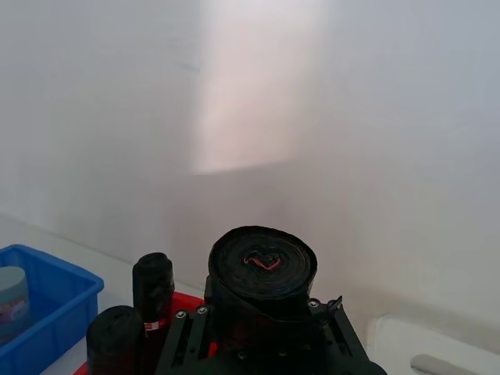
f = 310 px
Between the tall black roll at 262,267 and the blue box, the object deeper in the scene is the blue box.
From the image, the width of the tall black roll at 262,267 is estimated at 4.1 centimeters.
